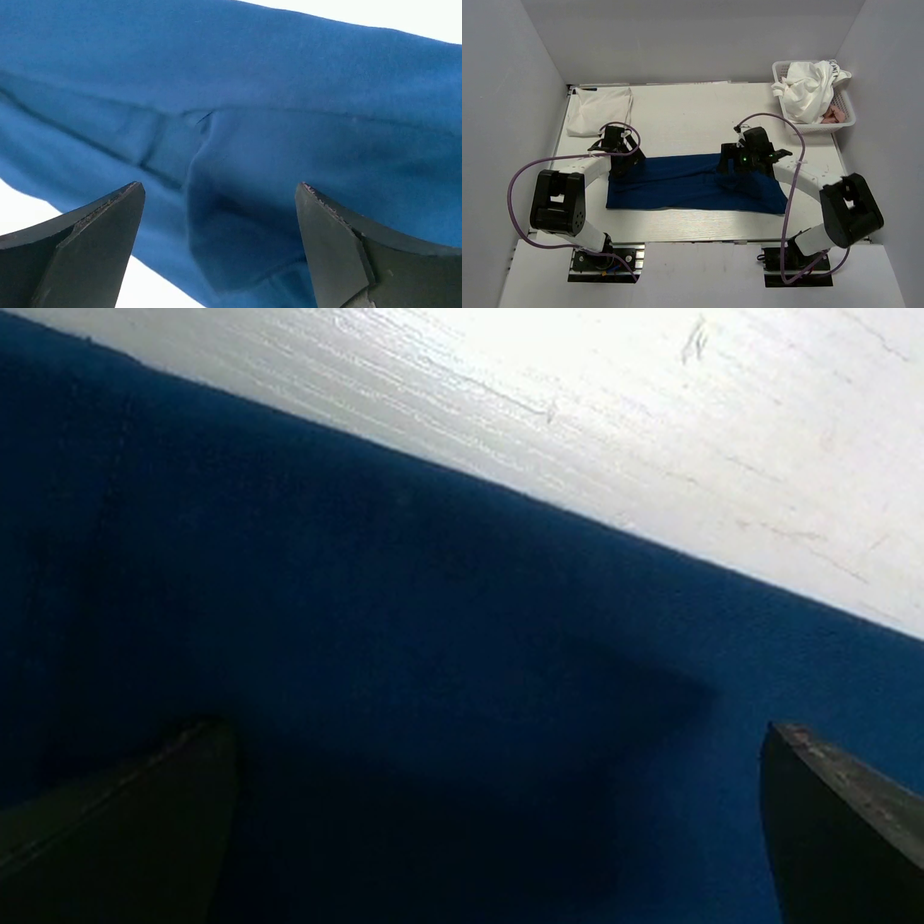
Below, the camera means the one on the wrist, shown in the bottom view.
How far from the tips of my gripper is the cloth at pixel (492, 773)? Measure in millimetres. about 11 millimetres
